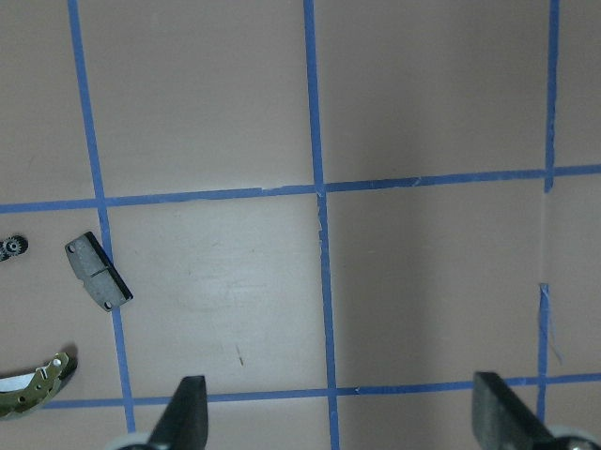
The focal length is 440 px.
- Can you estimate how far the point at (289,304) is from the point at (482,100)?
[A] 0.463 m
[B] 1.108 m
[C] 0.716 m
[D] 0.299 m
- [D]
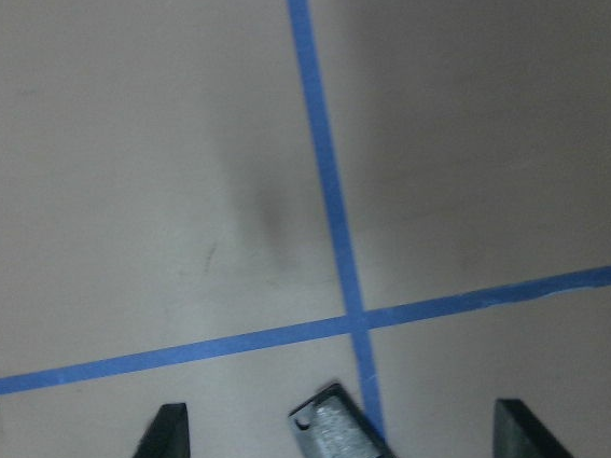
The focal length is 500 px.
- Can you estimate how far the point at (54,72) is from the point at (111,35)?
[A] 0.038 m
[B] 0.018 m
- [A]
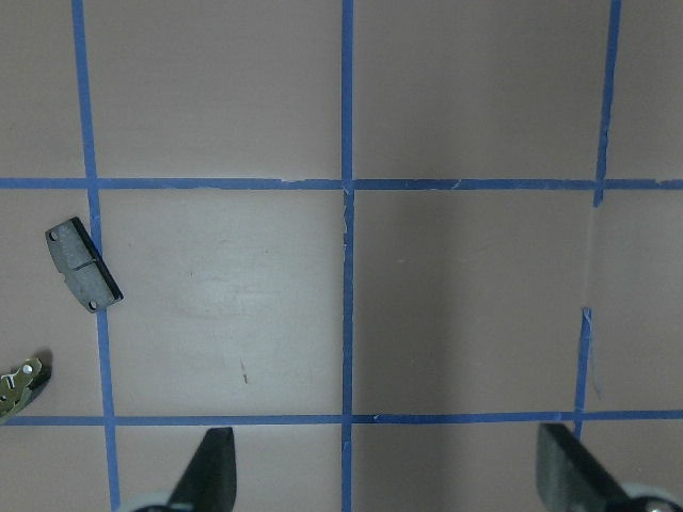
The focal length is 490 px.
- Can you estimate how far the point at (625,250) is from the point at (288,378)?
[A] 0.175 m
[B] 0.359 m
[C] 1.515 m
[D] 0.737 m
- [B]
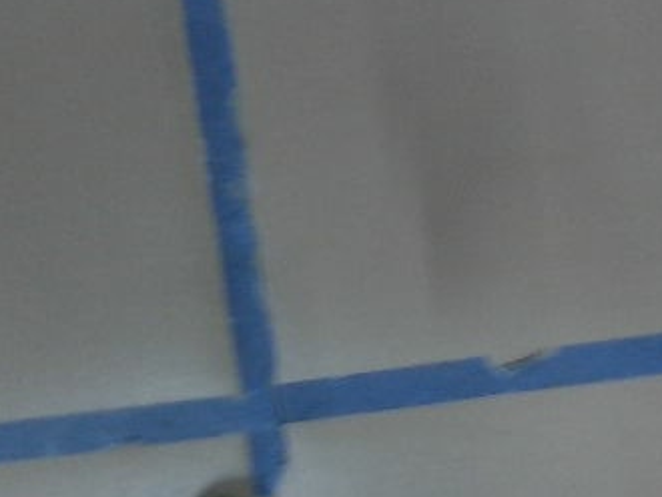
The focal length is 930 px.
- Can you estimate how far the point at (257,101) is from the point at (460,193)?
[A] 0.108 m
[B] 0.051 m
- [B]
